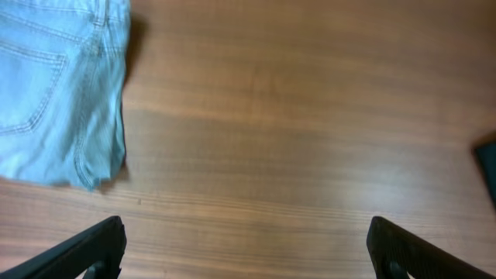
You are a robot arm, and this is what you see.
- the jeans at (64, 37) left/right from fingers: 24.5 centimetres left
- forward distance from the fingertips along the approach axis to the jeans at (64, 37): 28.6 centimetres
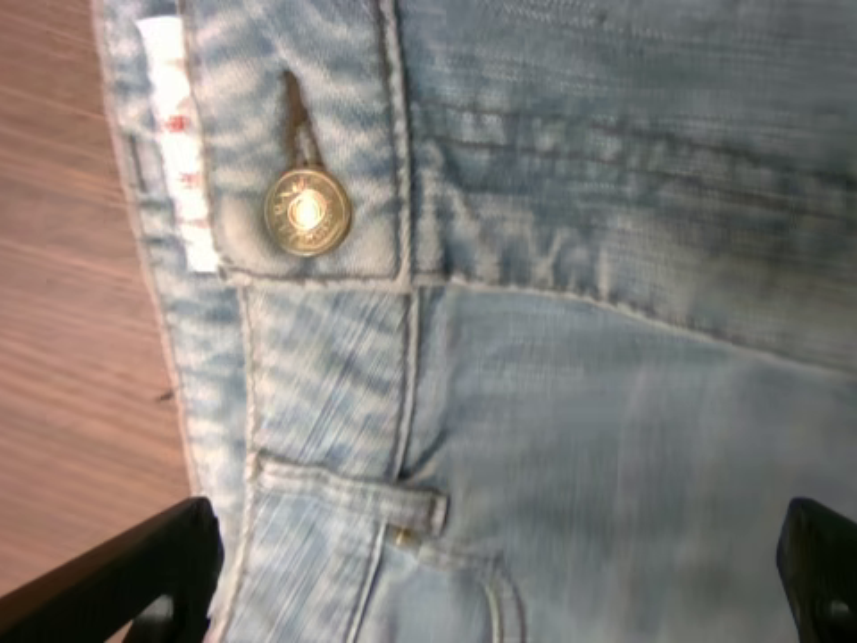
- the jeans at (684, 304) left/right from fingers: 4.3 centimetres right
- forward distance from the fingertips along the approach axis to the jeans at (684, 304): 5.5 centimetres
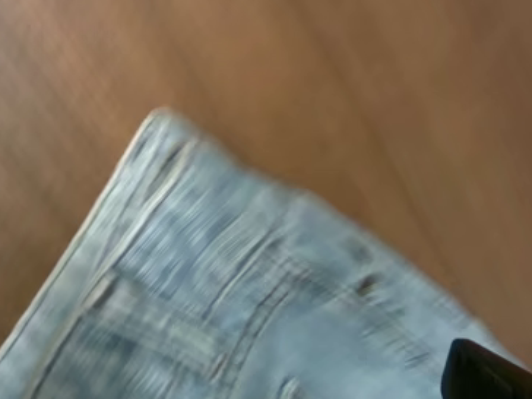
- the jeans at (233, 332) left/right from fingers: 0.7 centimetres right
- forward distance from the fingertips along the approach axis to the jeans at (233, 332): 9.9 centimetres
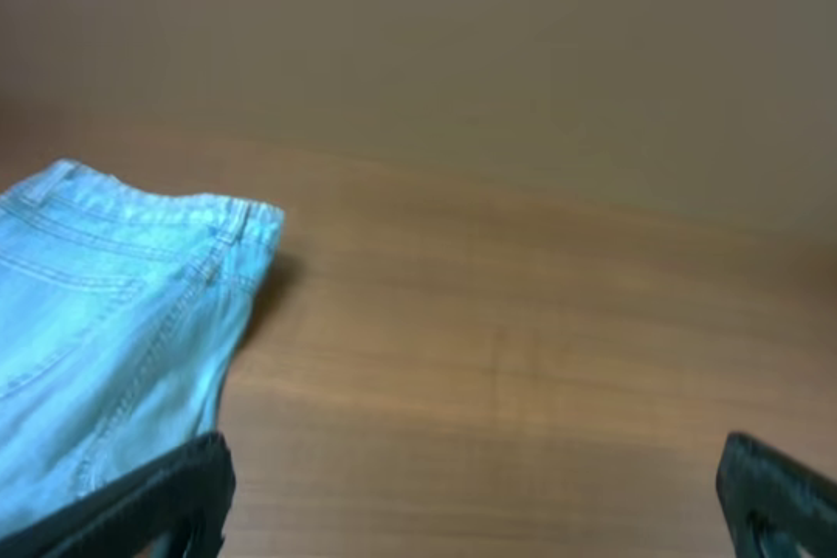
- the jeans at (126, 268) left/right from fingers: 25.2 centimetres left
- forward distance from the fingertips along the approach axis to the jeans at (126, 268): 25.0 centimetres
